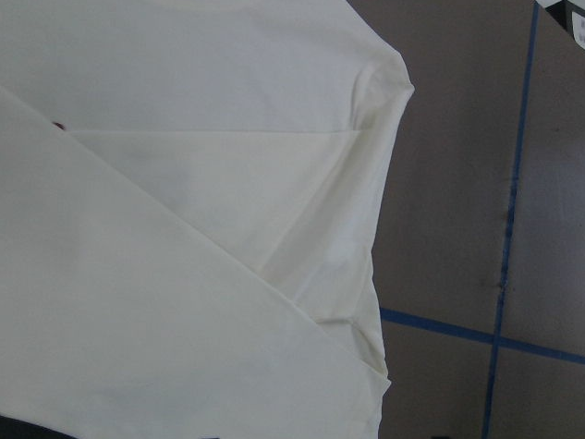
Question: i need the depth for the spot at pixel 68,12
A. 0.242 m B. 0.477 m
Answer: A. 0.242 m

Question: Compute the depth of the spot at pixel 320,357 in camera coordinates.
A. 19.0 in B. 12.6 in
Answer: B. 12.6 in

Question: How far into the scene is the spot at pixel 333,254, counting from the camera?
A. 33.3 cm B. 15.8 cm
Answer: A. 33.3 cm

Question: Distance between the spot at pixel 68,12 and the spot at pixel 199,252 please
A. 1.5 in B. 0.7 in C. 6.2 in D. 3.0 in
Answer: C. 6.2 in

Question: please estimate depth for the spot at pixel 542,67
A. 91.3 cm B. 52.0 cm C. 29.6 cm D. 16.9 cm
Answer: B. 52.0 cm

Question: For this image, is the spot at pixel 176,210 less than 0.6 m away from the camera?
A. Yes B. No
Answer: A. Yes

